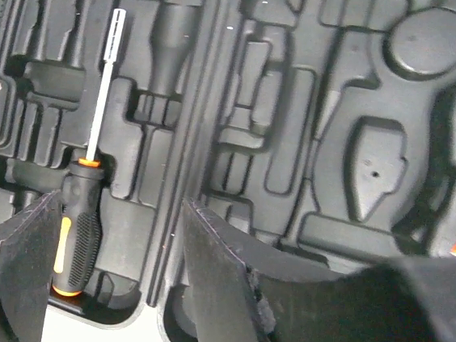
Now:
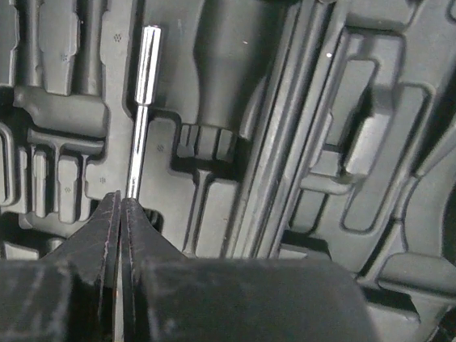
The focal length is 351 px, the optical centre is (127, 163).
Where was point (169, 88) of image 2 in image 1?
[130, 61]
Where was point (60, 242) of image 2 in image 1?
[33, 193]
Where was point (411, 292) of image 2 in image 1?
[327, 254]
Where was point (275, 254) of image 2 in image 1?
[203, 198]
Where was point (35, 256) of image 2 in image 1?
[10, 200]
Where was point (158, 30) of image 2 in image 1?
[123, 11]
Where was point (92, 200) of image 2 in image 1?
[65, 147]
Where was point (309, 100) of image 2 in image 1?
[220, 62]
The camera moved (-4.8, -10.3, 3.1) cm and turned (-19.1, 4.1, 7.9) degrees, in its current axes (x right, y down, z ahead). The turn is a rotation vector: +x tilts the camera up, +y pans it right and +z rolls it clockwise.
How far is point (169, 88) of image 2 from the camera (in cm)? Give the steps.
In image 1: (130, 61)
Lens distortion: small
Without the rotation = (130, 61) rotated by (19.1, -4.1, -7.9) degrees = (77, -83)
Shift in y = -83 - 88 = -171 px
Pixels from centre = -83 - 163 = -246 px
Depth = (focal length × move down - pixels from centre × move ahead) / shift = (351 × (-10.3) - (-246) × 3.1) / (-171) = (-3615.3 - (-762.6)) / (-171) = -2852.7 / (-171) = 16.7 cm
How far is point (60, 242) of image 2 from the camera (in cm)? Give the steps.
In image 1: (33, 193)
Lens distortion: small
Without the rotation = (33, 193) rotated by (19.1, -4.1, -7.9) degrees = (0, 89)
Shift in y = 89 - 242 = -153 px
Pixels from centre = 89 - 163 = -74 px
Depth = (focal length × move down - pixels from centre × move ahead) / shift = (351 × (-10.3) - (-74) × 3.1) / (-153) = (-3615.3 - (-229.4)) / (-153) = -3385.9 / (-153) = 22.1 cm
